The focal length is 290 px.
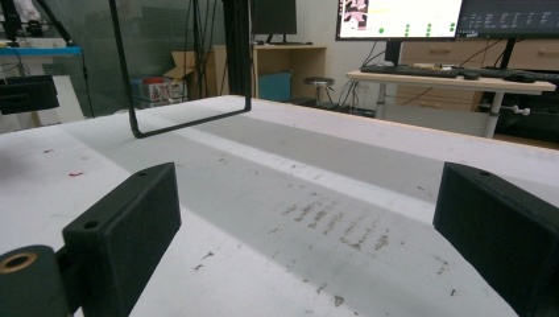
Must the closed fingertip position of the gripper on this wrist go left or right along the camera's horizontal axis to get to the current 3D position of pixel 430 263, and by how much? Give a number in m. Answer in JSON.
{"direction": "right", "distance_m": 0.079}

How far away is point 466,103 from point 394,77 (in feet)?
3.74

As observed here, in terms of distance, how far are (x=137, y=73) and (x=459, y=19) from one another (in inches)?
134.82

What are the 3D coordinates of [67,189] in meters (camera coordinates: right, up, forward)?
(-0.188, -0.028, 0.254)

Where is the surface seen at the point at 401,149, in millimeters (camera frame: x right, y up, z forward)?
(146, 10, 341)

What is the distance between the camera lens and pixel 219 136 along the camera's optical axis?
0.40m

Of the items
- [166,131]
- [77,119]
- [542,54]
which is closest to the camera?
[166,131]

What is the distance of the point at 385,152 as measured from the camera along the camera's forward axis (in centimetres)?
33.2

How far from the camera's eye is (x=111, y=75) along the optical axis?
3.33m

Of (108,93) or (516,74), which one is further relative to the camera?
(108,93)

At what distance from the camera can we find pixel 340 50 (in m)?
3.29

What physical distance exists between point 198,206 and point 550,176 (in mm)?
323

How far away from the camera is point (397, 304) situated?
5.49 inches

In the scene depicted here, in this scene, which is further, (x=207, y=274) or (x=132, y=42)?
(x=132, y=42)

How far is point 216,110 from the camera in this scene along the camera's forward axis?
0.55 m

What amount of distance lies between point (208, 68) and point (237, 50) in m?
2.38

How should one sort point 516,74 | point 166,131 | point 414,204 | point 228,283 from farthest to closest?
point 516,74 → point 166,131 → point 414,204 → point 228,283

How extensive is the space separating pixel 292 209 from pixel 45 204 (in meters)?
0.20

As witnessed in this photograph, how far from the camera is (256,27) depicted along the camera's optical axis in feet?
10.86

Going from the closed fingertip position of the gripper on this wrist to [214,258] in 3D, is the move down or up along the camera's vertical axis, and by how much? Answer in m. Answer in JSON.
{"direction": "down", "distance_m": 0.053}

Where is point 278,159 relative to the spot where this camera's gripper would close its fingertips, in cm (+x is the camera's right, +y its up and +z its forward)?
(-0.9, 0.6, 20.5)

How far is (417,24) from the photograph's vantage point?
1.54 meters

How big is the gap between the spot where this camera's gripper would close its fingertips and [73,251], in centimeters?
7.5

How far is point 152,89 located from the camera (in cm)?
328.9

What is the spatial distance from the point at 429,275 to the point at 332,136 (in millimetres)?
252

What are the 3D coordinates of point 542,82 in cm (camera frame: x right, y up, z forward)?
(111.0, 31.9, 120.1)

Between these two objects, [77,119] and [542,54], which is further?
[77,119]
